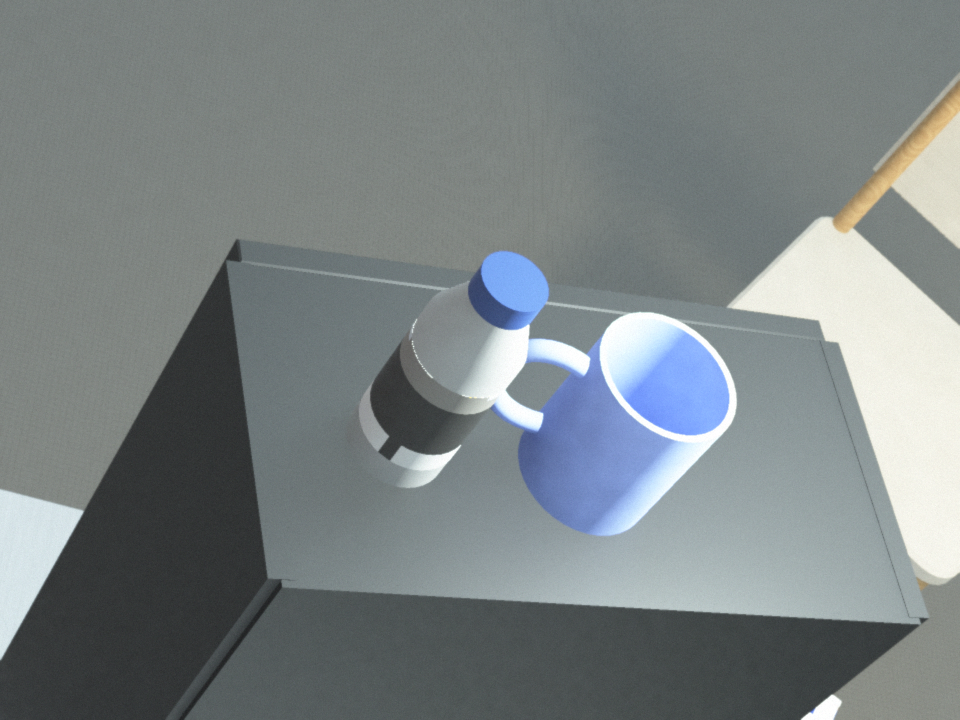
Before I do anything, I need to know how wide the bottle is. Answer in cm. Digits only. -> 4.7
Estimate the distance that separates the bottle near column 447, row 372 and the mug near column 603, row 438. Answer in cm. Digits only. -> 8.7
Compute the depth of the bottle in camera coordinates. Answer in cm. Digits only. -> 81.5
